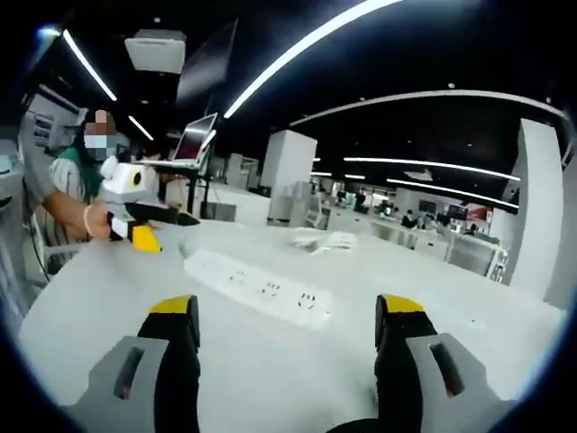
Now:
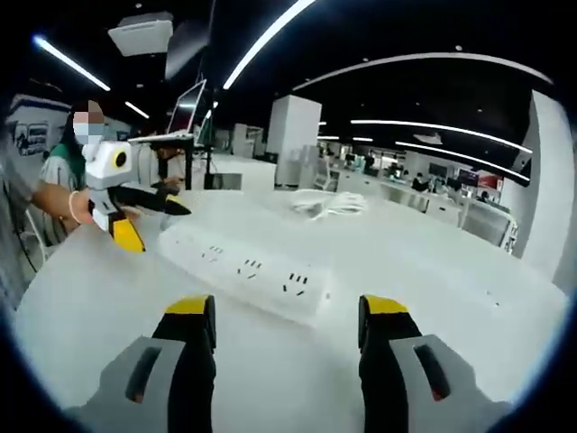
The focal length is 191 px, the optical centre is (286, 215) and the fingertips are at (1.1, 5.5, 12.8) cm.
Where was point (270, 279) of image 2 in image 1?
[283, 296]
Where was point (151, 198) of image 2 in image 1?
[163, 212]
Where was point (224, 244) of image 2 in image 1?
[234, 265]
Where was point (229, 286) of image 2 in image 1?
[243, 298]
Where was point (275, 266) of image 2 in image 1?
[286, 287]
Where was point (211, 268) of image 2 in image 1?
[224, 282]
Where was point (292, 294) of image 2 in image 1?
[304, 308]
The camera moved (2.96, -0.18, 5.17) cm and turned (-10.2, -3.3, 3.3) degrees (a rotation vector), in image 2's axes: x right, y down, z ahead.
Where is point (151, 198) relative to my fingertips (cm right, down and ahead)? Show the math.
Same point in image 1: (163, 212)
Lens distortion: too large to triangulate
Estimated depth ≈ 24.6 cm
Right of the camera ≈ -21.5 cm
Down from the camera ≈ -2.8 cm
Offset = (right, down, depth) - fingertips = (-21.5, -2.8, 24.6) - (1.1, 5.5, 12.8) = (-22.6, -8.3, 11.8) cm
Between the fingers? no
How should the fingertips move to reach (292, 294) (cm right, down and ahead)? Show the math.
Same point in image 1: (304, 308)
Lens distortion: too large to triangulate
Estimated depth ≈ 15.0 cm
Right of the camera ≈ 0.5 cm
Down from the camera ≈ 6.6 cm
Offset = (right, down, depth) - fingertips = (0.5, 6.6, 15.0) - (1.1, 5.5, 12.8) = (-0.6, 1.1, 2.2) cm
Between the fingers? no
